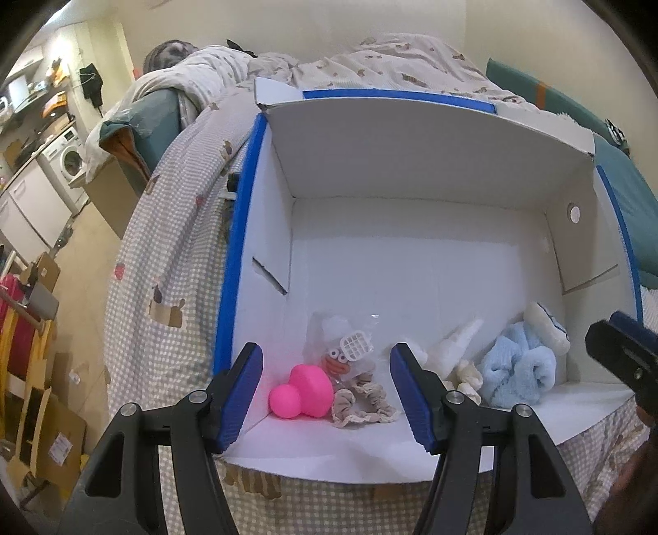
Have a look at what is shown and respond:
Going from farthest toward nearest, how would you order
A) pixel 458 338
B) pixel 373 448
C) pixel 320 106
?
pixel 458 338, pixel 320 106, pixel 373 448

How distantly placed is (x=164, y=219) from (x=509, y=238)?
1.403ft

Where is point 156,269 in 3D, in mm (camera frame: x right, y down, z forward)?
(-210, -13, 261)

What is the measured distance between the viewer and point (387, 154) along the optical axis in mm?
195

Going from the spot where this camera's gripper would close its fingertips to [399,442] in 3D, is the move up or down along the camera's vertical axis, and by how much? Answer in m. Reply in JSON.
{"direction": "down", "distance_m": 0.061}

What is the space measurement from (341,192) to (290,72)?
101.2 centimetres

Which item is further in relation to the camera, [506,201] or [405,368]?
[506,201]

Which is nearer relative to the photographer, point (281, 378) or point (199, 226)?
point (281, 378)

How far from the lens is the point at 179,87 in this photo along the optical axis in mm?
355

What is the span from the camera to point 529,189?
0.198 m

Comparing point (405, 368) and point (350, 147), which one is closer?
point (405, 368)

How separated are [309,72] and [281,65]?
14.4 cm

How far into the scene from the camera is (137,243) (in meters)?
0.268

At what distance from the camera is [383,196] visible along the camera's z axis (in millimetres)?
250

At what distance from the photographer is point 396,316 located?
0.215 m

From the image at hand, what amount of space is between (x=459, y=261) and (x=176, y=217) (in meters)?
0.344

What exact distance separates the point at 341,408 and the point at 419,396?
0.112 m

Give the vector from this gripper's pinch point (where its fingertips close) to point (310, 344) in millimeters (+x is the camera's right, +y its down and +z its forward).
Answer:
(-13, 20, 84)

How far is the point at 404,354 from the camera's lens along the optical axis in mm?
102

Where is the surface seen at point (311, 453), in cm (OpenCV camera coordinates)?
(-0.8, 9.1, 11.1)

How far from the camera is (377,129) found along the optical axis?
169mm

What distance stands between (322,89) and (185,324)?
1.292ft

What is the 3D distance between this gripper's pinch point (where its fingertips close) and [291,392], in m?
0.072

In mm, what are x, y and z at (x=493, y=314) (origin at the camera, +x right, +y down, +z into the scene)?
(161, 33, 204)

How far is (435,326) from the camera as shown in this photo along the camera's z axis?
0.208 metres

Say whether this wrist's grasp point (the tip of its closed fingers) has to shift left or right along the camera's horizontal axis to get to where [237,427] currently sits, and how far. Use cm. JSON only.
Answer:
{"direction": "left", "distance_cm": 3.2}

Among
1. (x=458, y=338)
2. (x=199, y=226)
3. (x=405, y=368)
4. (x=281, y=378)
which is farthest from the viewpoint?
(x=199, y=226)
